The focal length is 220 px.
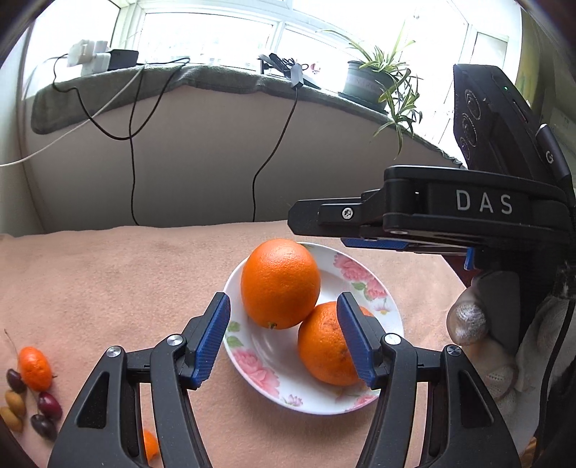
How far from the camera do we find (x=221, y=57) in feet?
2.544

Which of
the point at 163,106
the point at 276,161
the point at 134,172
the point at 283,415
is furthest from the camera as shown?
the point at 276,161

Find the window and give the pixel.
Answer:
[216,40]

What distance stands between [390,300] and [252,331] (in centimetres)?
15.0

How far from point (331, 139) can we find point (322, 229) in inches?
14.88

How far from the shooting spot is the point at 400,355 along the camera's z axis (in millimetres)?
63

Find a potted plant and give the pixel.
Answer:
(378, 79)

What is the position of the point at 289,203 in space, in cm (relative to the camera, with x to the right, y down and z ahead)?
(1.3, -7.9, 48.1)

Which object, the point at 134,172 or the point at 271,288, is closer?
the point at 271,288

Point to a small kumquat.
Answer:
[34, 367]

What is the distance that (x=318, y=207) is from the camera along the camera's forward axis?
0.106 metres

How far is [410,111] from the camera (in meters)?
0.306

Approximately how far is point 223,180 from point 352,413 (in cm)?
39.1

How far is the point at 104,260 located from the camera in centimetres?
18.5

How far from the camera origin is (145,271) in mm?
197

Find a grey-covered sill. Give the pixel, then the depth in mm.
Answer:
(202, 77), 251 mm

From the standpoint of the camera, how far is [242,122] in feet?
1.069

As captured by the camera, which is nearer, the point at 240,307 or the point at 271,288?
the point at 271,288

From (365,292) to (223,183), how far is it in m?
0.301

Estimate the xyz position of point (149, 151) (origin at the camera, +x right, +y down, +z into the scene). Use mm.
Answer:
(-215, -142, 288)

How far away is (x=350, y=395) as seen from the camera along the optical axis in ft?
0.450
